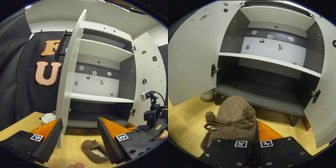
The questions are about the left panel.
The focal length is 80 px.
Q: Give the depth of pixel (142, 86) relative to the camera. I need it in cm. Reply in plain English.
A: Measured from the camera, pixel (142, 86) is 45.5 cm away.
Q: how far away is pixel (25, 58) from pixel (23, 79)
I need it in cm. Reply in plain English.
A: A string stretched from pixel (23, 79) to pixel (25, 58) would measure 37.9 cm.
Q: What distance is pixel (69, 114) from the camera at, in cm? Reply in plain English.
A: Pixel (69, 114) lies at roughly 57.6 cm from the camera.
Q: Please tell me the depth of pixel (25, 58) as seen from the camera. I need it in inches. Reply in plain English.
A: Measured from the camera, pixel (25, 58) is 32.8 in away.
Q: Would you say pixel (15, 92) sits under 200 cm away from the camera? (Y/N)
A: Y
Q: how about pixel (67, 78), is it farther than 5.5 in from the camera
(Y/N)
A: Y
